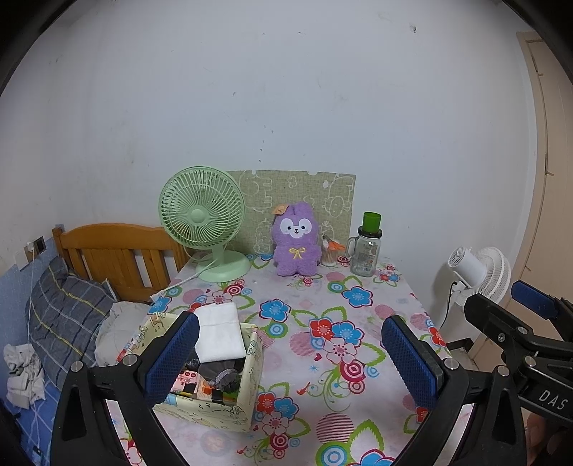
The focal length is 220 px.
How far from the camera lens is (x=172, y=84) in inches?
20.14

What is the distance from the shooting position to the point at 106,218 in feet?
2.353

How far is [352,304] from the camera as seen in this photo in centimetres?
53.5

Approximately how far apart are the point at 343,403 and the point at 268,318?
0.258 meters

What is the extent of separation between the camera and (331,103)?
1.843 feet

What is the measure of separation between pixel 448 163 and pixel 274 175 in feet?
2.126

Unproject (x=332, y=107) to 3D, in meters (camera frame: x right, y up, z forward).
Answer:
(0.133, 0.442, 0.568)

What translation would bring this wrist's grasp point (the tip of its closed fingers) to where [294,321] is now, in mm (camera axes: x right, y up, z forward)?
(12, -125, 351)

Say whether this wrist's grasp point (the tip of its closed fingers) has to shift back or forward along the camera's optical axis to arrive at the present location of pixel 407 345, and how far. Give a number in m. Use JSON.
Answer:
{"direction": "back", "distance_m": 0.055}

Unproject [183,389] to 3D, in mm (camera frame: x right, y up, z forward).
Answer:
(-165, -218, 267)

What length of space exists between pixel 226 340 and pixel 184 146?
0.633m

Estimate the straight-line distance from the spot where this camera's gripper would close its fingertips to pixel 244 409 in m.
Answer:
0.190

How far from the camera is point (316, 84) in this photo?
535mm

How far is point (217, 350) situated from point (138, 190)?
28.06 inches

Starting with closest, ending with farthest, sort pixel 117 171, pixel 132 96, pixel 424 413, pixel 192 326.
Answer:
pixel 192 326 < pixel 424 413 < pixel 132 96 < pixel 117 171

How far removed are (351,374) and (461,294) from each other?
0.649 metres

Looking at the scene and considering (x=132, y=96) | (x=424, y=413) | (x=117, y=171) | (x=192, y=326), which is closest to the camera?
(x=192, y=326)

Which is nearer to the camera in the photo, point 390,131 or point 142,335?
point 142,335

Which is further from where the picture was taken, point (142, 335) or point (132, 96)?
point (132, 96)

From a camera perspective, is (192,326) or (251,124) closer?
(192,326)

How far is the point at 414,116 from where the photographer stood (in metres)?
0.556

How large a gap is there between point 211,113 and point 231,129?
9.3cm

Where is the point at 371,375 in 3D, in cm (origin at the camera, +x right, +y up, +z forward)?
(15.1, -23.0, 33.8)

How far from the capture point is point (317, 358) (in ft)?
1.259

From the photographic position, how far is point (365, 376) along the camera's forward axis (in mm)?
338

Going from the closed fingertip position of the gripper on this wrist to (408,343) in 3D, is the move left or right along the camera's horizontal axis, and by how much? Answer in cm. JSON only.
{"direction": "right", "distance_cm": 5.0}

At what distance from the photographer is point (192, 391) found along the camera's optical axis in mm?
267
